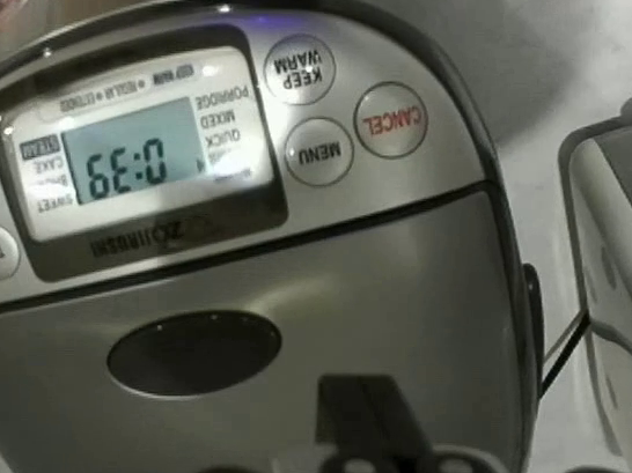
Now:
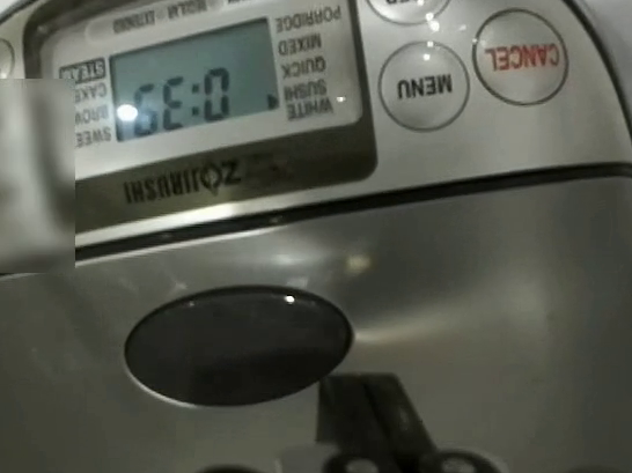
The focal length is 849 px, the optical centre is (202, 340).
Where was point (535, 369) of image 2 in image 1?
[419, 341]
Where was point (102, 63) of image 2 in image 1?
[55, 138]
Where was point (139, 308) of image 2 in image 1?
[116, 332]
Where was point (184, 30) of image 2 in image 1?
[121, 109]
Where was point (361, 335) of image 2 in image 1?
[288, 339]
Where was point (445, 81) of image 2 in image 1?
[334, 147]
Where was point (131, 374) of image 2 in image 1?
[113, 378]
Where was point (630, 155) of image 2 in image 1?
[481, 174]
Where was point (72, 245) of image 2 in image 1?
[54, 290]
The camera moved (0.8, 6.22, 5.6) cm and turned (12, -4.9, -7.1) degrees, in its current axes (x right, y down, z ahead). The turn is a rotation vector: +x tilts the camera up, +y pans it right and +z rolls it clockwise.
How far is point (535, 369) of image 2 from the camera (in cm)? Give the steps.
Same point in image 1: (419, 341)
Lens distortion: small
Without the rotation = (419, 341) rotated by (-12, 4.9, 7.1) degrees = (492, 557)
Parallax in y = 557 - 369 = 188 px
Pixels from centre = 557 - 340 = 217 px
Depth = (focal length · move down - pixels from centre · move ahead) / parallax = (849 · 6.22 - 217 · 5.6) / 188 = (5280.78 - 1215.2) / 188 = 4065.58 / 188 = 21.6 cm
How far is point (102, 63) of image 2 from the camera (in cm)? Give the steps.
Same point in image 1: (55, 138)
Lens distortion: small
Without the rotation = (55, 138) rotated by (-12, 4.9, 7.1) degrees = (146, 309)
Parallax in y = 309 - 63 = 246 px
Pixels from centre = 309 - 340 = -31 px
Depth = (focal length · move down - pixels from centre · move ahead) / parallax = (849 · 6.22 - (-31) · 5.6) / 246 = (5280.78 - (-173.6)) / 246 = 5454.38 / 246 = 22.2 cm
